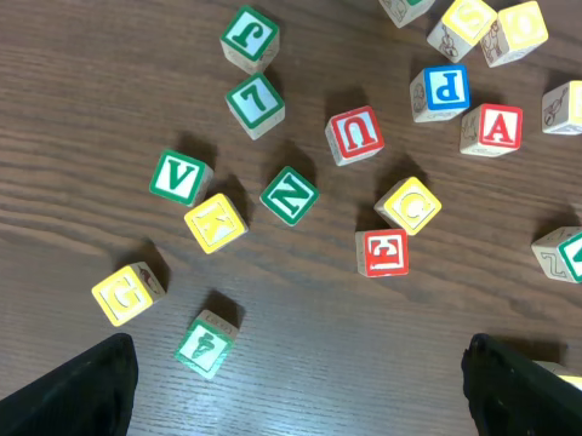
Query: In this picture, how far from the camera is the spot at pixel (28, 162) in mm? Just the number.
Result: 287
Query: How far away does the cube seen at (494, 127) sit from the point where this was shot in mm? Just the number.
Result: 266
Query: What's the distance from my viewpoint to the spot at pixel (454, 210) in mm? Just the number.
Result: 294
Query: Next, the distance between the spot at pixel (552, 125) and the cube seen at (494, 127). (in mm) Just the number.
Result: 59
